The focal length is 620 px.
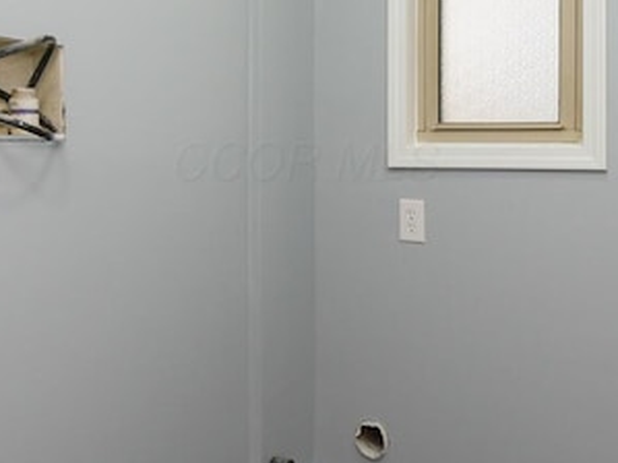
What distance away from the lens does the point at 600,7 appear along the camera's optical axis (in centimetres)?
154

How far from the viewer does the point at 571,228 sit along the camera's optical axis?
167cm

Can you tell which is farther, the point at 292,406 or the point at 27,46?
the point at 292,406

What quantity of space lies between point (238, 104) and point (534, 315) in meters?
1.02

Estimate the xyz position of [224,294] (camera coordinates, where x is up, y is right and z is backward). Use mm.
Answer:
(-172, -241, -1800)

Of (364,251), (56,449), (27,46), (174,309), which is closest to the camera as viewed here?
(27,46)

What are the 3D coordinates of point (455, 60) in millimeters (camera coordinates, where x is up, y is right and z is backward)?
(533, 456, -1884)

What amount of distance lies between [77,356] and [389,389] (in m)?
1.00

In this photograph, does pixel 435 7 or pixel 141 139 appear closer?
pixel 141 139

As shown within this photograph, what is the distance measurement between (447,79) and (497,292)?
0.66m

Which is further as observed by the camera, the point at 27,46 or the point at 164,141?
the point at 164,141

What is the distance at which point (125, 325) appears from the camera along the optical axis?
1.52 meters

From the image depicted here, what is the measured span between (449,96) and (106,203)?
42.7 inches

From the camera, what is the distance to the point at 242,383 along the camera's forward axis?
1898mm

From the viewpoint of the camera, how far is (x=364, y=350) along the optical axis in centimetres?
205

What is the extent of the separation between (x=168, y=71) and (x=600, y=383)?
4.53 feet

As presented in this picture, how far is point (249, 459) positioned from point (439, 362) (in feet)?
2.10

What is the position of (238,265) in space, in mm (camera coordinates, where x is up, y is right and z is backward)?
(-93, -206, -1839)

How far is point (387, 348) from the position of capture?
2009 millimetres

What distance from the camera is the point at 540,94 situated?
5.80 feet

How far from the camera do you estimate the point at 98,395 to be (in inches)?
58.0

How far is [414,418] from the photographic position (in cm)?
199

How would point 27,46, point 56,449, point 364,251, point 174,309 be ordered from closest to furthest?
1. point 27,46
2. point 56,449
3. point 174,309
4. point 364,251
